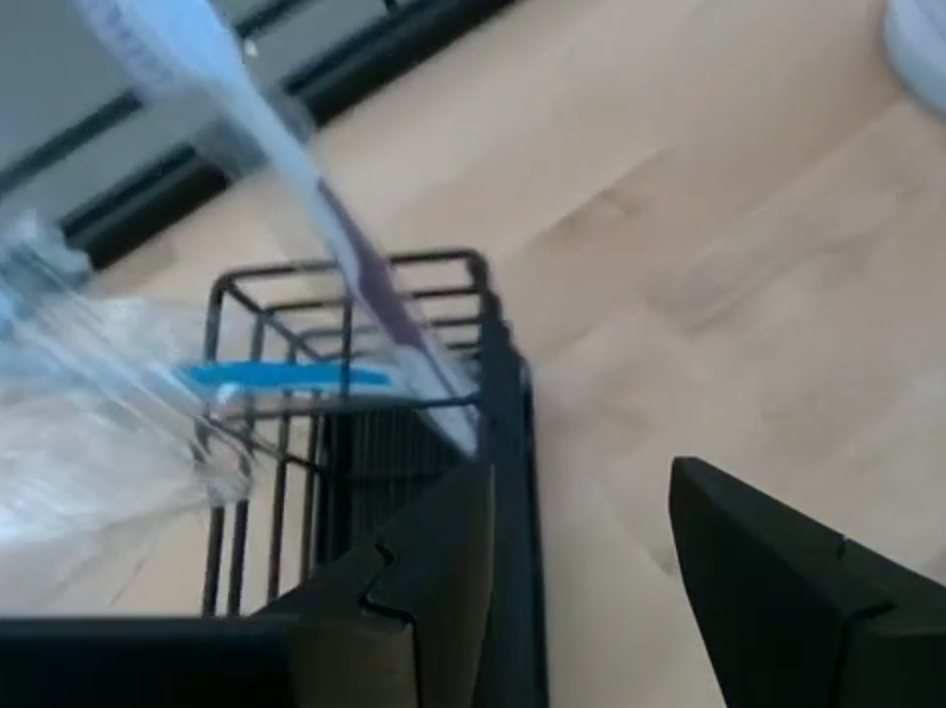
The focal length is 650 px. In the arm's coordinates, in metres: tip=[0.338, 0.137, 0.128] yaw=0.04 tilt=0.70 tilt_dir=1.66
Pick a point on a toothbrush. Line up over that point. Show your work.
Toothbrush: at (169, 39)
Going straight down, the gripper lands at: (567, 545)
Error right in the image ≈ -0.064 m
Error up in the image ≈ 0.066 m
Image right, in the arm's axes = (cos(yaw), sin(yaw)) = (cos(0.04), sin(0.04)) = (0.999, 0.040)
Image up, in the arm's axes = (-sin(yaw), cos(yaw)) = (-0.040, 0.999)
Move = error right × image right + error up × image up = -0.064 × (0.999, 0.040) + 0.066 × (-0.040, 0.999) = (-0.067, 0.063) m
New position = tip + move = (0.338, 0.137) + (-0.067, 0.063) = (0.271, 0.200) m
Distance to move = √((-0.067)² + 0.063²) = 0.092 m
Lined up to begin with (within 0.02 m)? 0.092 ≥ 0.02, so no
